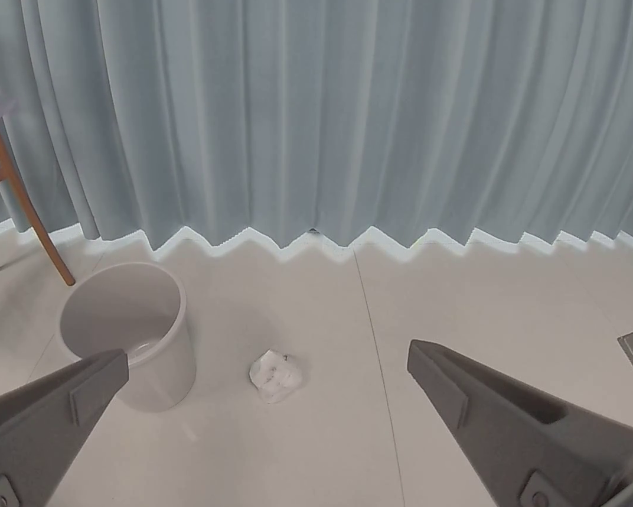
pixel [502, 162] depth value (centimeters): 76.3
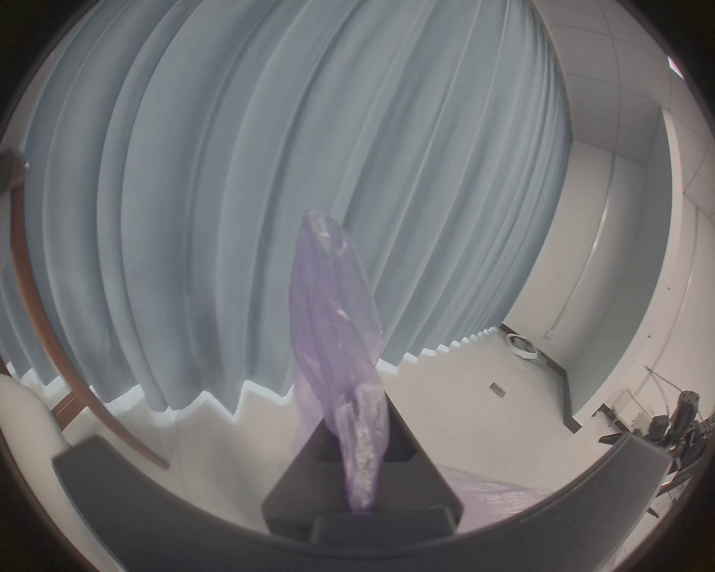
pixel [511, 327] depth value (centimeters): 189.0
